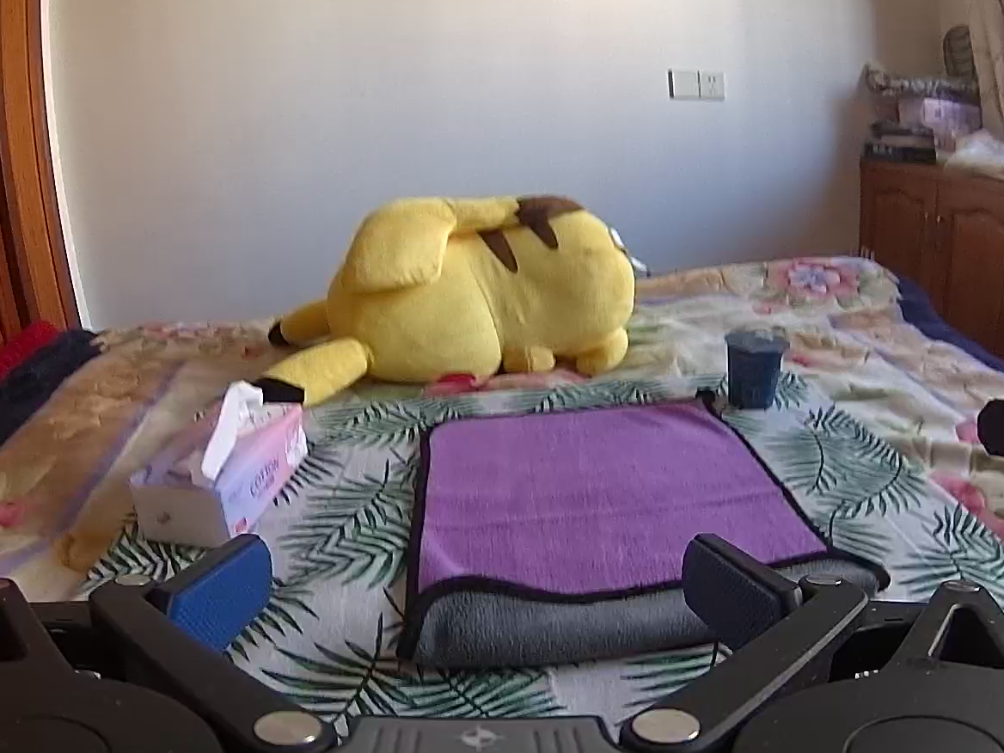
Operator: Which way should the camera pan to bring the dark blue cup to the centre of the view, left or right?
Robot: Right.
Operator: Could the robot's hand more easily wrap fully around the dark blue cup than around the yellow plush toy?
Robot: Yes.
Operator: Which vertical rule-of-thirds line is the pink tissue box at pixel <221, 480> nearer to: right or left?
Robot: Left.
Operator: As the camera sees it, on which side, right or left, is the dark blue cup free to be touched without a sideways swipe also catching the yellow plush toy?
Robot: Right.
